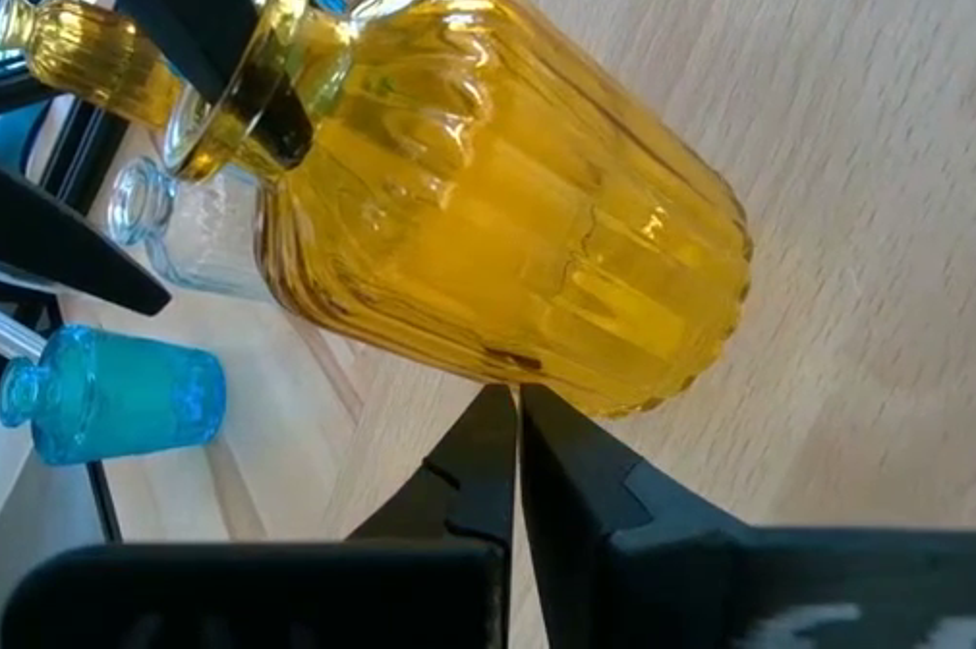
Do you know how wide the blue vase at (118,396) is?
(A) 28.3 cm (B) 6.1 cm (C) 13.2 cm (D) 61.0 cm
(B) 6.1 cm
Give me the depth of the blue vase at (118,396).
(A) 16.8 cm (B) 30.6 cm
(B) 30.6 cm
